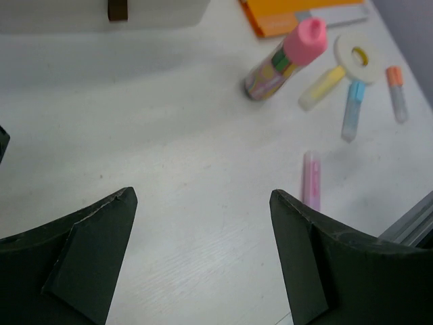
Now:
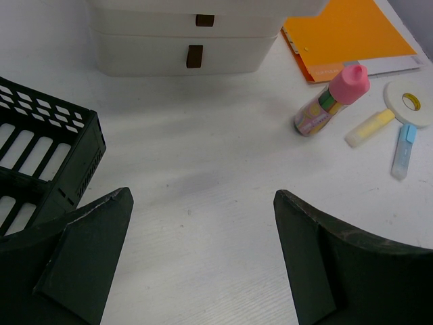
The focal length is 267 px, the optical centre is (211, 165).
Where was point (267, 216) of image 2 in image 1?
[221, 196]
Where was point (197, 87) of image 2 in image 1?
[127, 47]
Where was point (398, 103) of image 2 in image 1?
[348, 58]
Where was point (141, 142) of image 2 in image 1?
[60, 124]
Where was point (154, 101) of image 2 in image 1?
[71, 68]
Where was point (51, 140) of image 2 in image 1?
out of view
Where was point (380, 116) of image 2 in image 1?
[332, 74]
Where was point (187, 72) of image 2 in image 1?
[110, 26]
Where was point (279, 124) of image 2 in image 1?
[228, 89]
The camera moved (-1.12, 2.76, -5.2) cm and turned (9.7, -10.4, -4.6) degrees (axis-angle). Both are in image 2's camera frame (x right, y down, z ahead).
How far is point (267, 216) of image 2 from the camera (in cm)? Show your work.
Same point in image 1: (221, 196)
Lens distortion: small
Corrected for the turn = (221, 196) rotated by (-9.7, 10.4, 4.6) degrees = (267, 247)
Disparity in y = 247 - 216 = 31 px
Pixels from centre = 247 - 165 = 82 px
Depth = (focal length * move down - pixels from centre * move ahead) / disparity = (267 * 2.76 - 82 * (-5.2)) / 31 = (736.92 - (-426.4)) / 31 = 1163.32 / 31 = 37.5 cm
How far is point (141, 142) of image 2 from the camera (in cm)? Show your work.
Same point in image 1: (60, 124)
Lens distortion: small
Corrected for the turn = (60, 124) rotated by (-9.7, 10.4, 4.6) degrees = (122, 162)
Disparity in y = 162 - 142 = 20 px
Pixels from centre = 162 - 165 = -3 px
Depth = (focal length * move down - pixels from centre * move ahead) / disparity = (267 * 2.76 - (-3) * (-5.2)) / 20 = (736.92 - 15.6) / 20 = 721.32 / 20 = 36.1 cm
